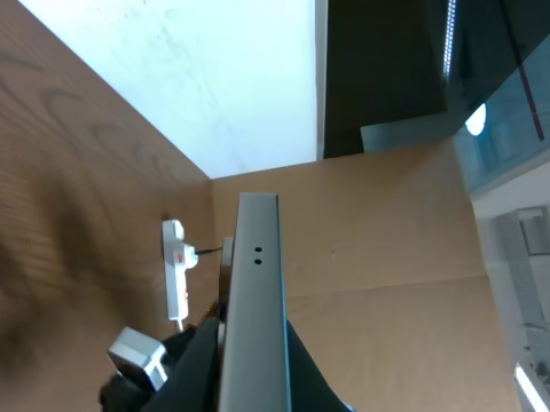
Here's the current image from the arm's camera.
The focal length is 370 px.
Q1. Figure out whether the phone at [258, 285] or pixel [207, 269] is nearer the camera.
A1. The phone at [258, 285].

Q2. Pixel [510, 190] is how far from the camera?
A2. Roughly 95.5 inches.

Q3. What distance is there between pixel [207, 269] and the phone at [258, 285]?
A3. Roughly 40.3 inches.

